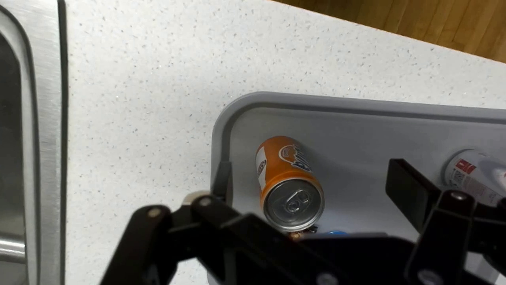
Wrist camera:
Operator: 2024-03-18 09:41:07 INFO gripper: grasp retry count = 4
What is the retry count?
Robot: 4 retries.
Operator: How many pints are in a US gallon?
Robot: There are 8 pints in a US gallon.
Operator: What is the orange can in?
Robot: The orange can is in the grey tray.
Operator: Distance of the grey tray at pixel (356, 134) relative to the orange can at pixel (287, 174) (meters)?
Robot: 0.140 m
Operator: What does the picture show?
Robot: A robot gripper is over a grey tray holding a few items, on a speckled white counter beside a metal sink.
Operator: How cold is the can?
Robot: Can't tell from a photo.
Operator: Before I do anything, I need to know how wide the orange can at pixel (287, 174) is. In meters, please.
Robot: 0.050 m
